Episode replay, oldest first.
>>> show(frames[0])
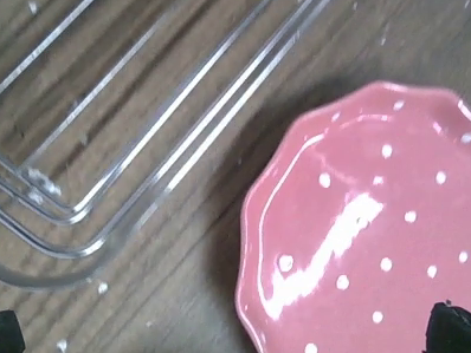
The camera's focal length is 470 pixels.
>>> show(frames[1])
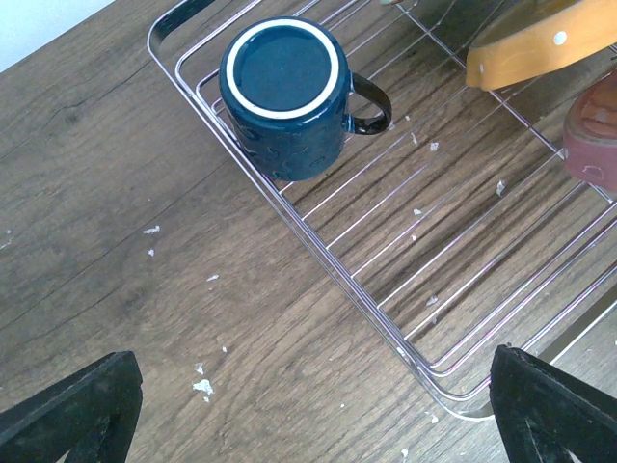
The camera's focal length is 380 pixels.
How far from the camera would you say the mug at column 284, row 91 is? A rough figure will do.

23 cm.

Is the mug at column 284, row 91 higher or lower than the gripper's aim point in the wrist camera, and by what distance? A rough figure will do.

Up 5 cm.

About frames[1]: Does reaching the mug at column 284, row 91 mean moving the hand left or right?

Left.

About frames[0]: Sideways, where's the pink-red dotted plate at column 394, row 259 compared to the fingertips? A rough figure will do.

Right 10 cm.

